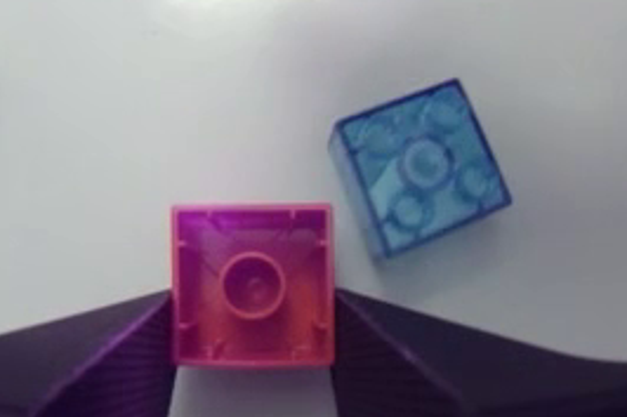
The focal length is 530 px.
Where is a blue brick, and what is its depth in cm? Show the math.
Position in the image: (423, 180)
Opposite edges: (391, 102), (443, 231)
Size in pixels = √((443 − 391)² + (231 − 102)²) = 139 px
Physical size ≈ 3.0 cm
Distance = focal length × physical size / size in pixels = 530 × 3.0 / 139 = 11.4 cm
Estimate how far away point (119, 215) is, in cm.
13.0
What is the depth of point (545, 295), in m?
0.118
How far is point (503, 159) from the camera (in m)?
0.128
